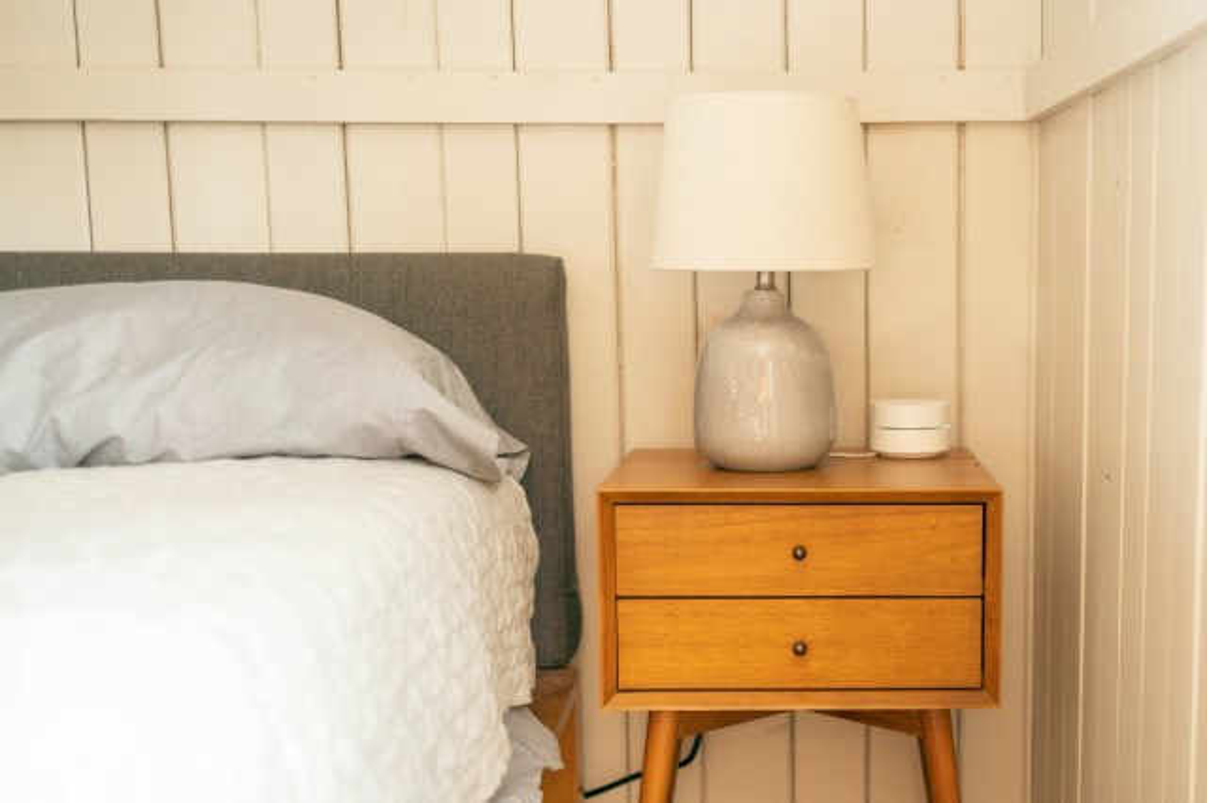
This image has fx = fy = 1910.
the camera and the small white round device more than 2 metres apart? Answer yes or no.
Yes.
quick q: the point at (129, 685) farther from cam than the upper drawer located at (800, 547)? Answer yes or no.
No.
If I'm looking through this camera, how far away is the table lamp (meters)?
Approximately 2.28 metres.
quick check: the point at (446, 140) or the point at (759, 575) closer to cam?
The point at (759, 575).
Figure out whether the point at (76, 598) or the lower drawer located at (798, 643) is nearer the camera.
The point at (76, 598).
